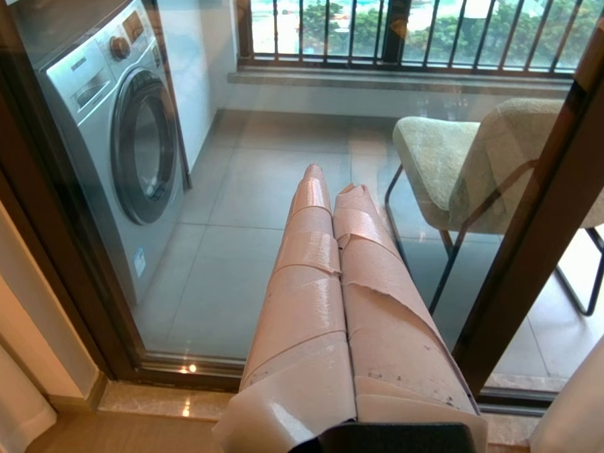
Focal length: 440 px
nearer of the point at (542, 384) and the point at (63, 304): The point at (63, 304)
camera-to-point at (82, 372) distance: 122.1 cm
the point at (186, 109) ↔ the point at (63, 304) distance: 63.8 cm
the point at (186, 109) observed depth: 77.1 cm
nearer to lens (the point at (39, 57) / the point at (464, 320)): The point at (39, 57)
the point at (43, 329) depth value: 102.9 cm
